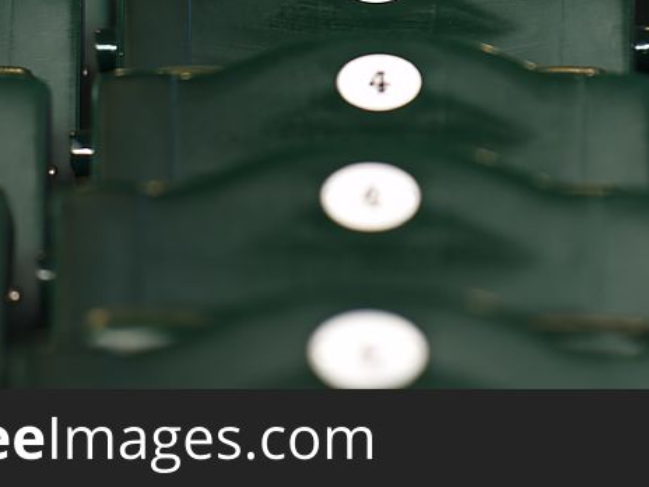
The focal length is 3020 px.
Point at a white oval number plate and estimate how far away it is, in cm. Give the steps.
Position in the image: (368, 350)
Edges: (308, 350), (427, 351)
Apparent size = sqrt((427 - 308)^2 + (351 - 350)^2) = 119 px
True size: about 7.7 cm
Distance = focal length * true size / apparent size = 3020 * 7.7 / 119 = 195.4 cm
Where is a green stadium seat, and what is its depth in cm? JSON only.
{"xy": [361, 351], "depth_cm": 195.2}
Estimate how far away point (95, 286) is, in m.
2.092
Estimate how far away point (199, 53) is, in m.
2.418
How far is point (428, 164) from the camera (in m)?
2.114
